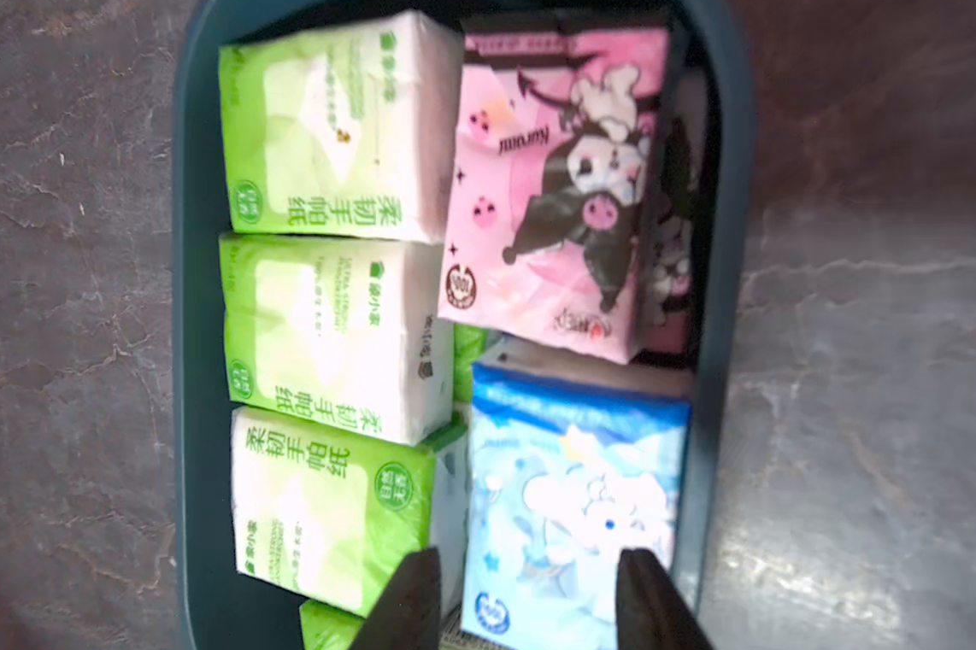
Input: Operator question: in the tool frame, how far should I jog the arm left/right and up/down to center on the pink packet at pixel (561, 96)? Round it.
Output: 1 centimetre to the right and 6 centimetres up
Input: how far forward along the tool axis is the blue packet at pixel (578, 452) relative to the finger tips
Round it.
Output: 4 centimetres
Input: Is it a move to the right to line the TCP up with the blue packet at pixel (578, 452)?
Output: Yep
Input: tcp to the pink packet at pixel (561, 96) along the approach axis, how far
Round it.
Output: 7 centimetres
